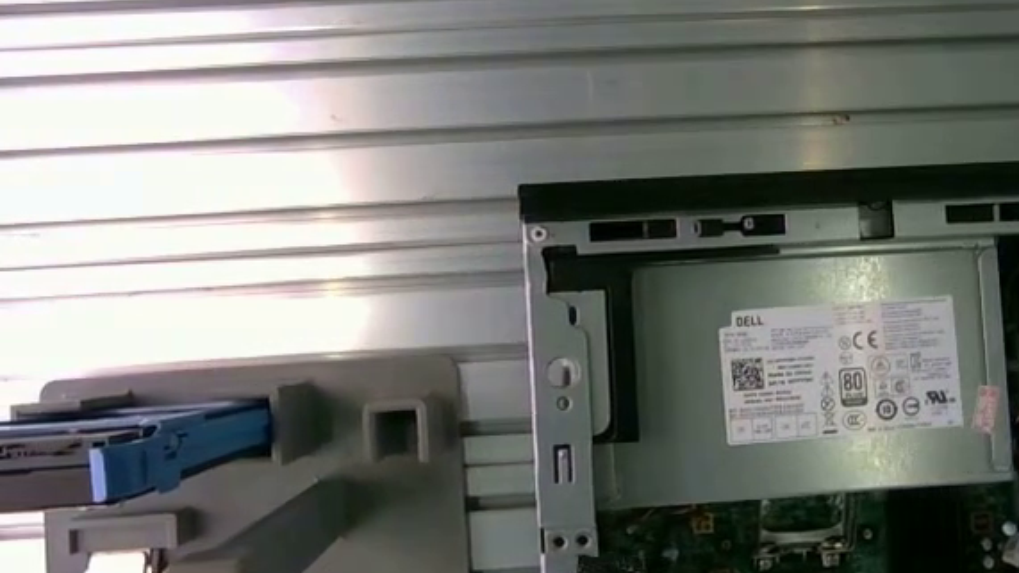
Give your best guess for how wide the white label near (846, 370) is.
1.6 inches

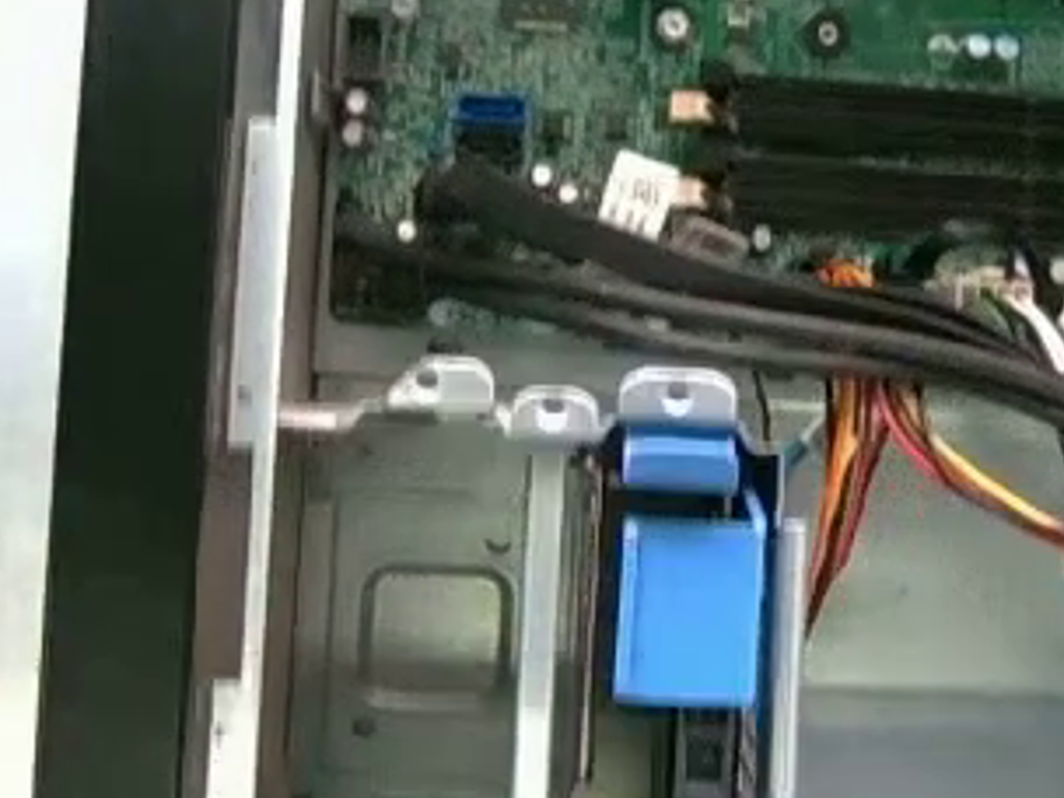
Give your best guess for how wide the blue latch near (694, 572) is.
0.9 inches

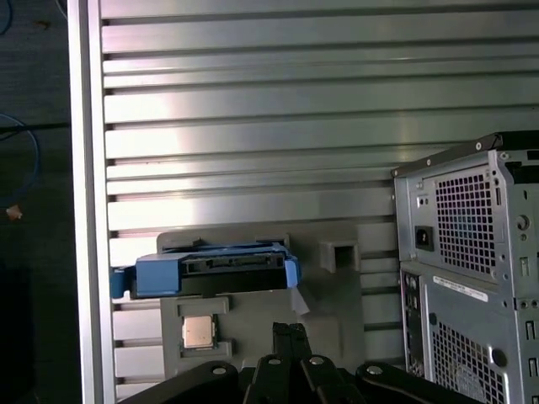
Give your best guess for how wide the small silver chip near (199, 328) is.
1.3 inches

